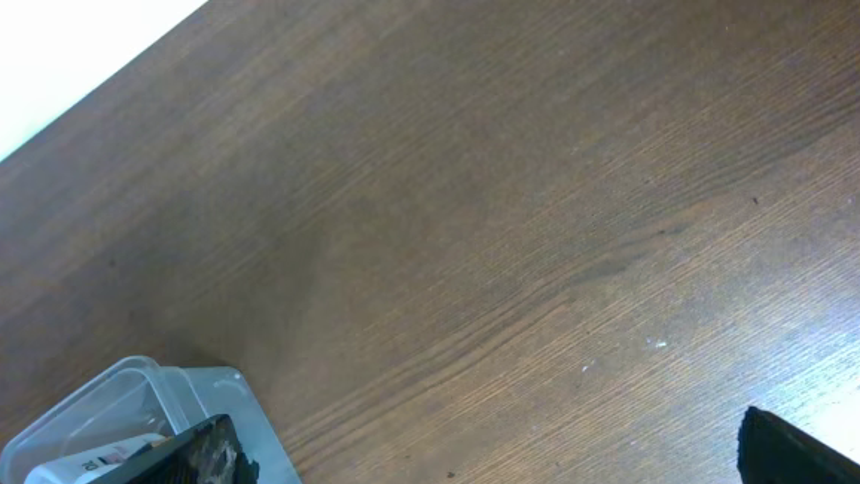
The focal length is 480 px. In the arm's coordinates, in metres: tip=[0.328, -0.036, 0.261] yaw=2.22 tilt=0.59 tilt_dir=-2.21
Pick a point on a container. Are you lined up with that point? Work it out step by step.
Container: pixel (139, 407)
Where the gripper would land: (537, 363)
Gap right in the image: about -0.279 m
Gap up in the image: about -0.033 m
Image right, in the arm's axes = (cos(yaw), sin(yaw)) = (cos(2.22), sin(2.22)) = (-0.605, 0.797)
Image up, in the arm's axes = (-sin(yaw), cos(yaw)) = (-0.797, -0.605)
Move = gap right * image right + gap up * image up = -0.279 * (-0.605, 0.797) + (-0.033) * (-0.797, -0.605) = (0.195, -0.202) m
Goal = tip + move = (0.328, -0.036) + (0.195, -0.202) = (0.523, -0.238) m
Distance to move = sqrt(0.195^2 + (-0.202)^2) = 0.281 m
Lined up (within 0.02 m)? 0.281 >= 0.02, so no
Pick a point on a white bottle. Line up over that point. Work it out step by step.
White bottle: pixel (69, 471)
Where the gripper would land: (537, 363)
Gap right in the image: about -0.306 m
Gap up in the image: about -0.073 m
Image right, in the arm's axes = (cos(yaw), sin(yaw)) = (cos(2.22), sin(2.22)) = (-0.605, 0.797)
Image up, in the arm's axes = (-sin(yaw), cos(yaw)) = (-0.797, -0.605)
Move = gap right * image right + gap up * image up = -0.306 * (-0.605, 0.797) + (-0.073) * (-0.797, -0.605) = (0.243, -0.200) m
Goal = tip + move = (0.328, -0.036) + (0.243, -0.200) = (0.571, -0.236) m
Distance to move = sqrt(0.243^2 + (-0.200)^2) = 0.315 m
Lined up before moving (within 0.02 m)? 0.315 >= 0.02, so no
